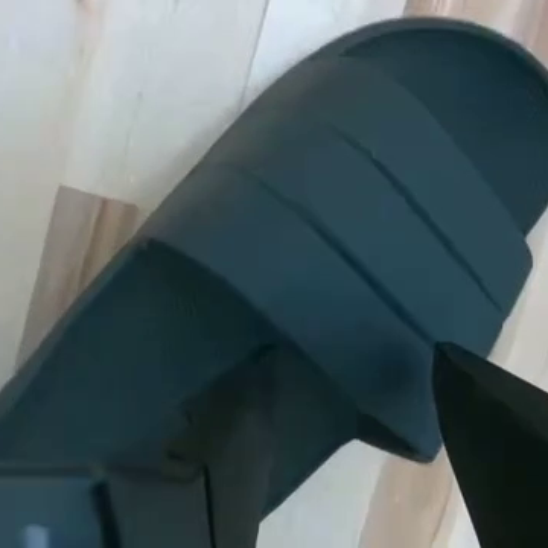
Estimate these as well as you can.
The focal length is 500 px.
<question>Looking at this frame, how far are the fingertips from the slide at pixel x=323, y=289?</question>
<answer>~1.7 centimetres</answer>
